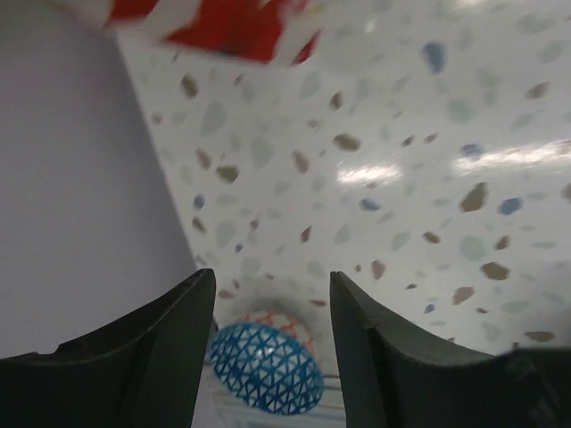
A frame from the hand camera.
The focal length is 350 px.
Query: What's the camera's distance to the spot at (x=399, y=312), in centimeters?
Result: 32.8 centimetres
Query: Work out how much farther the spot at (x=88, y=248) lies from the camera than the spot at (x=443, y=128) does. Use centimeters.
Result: 4.0 centimetres
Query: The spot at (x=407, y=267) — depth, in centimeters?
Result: 30.7 centimetres
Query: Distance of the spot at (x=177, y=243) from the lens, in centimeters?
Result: 37.9 centimetres
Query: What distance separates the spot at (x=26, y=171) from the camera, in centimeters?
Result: 25.0 centimetres
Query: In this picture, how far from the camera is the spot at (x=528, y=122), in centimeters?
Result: 23.5 centimetres
